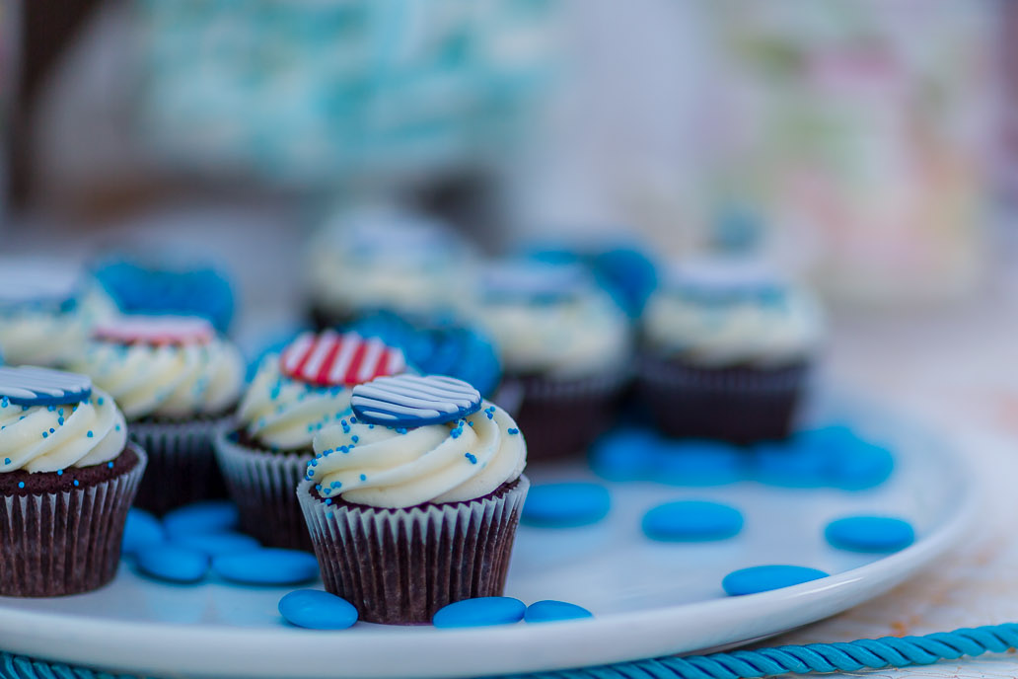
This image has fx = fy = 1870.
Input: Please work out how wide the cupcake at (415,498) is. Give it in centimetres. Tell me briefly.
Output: About 5.0 centimetres, judging by the image.
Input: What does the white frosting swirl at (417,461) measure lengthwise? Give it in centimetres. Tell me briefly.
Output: It measures roughly 5.1 centimetres.
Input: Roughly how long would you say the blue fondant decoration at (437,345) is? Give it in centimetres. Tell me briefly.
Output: 4.1 centimetres end to end.
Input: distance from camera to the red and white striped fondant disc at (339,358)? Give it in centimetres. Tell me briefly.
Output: Around 48.8 centimetres.
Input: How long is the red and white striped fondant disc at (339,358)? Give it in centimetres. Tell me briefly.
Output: Looks like 3.3 centimetres.
